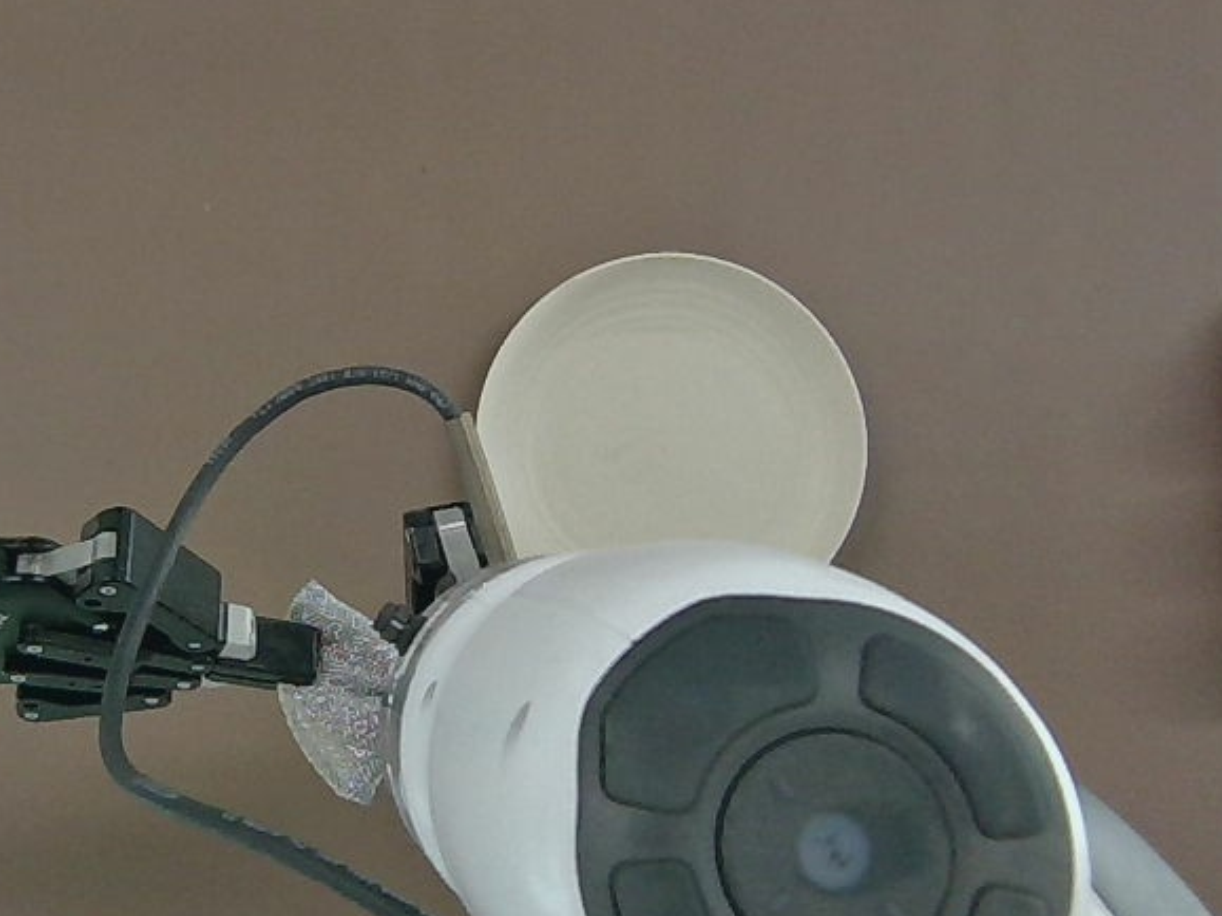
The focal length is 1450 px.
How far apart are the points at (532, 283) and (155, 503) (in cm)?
26.2
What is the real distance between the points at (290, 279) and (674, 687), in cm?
69.9
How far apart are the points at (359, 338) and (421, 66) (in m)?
0.173
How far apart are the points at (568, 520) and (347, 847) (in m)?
0.230
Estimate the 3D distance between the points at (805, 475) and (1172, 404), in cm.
22.4
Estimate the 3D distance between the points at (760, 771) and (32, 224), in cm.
76.1
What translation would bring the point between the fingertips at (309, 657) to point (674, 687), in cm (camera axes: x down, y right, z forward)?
-3.5, 7.3, -32.3
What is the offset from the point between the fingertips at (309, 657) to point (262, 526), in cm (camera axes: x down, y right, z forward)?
-3.7, -4.9, 32.7
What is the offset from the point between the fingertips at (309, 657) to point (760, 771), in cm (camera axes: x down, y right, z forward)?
-2.5, 8.3, -32.9
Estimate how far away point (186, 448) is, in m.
0.861
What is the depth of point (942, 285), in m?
0.875
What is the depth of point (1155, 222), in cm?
87.8
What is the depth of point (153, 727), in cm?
84.3
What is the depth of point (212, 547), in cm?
85.3
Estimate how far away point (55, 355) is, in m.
0.873
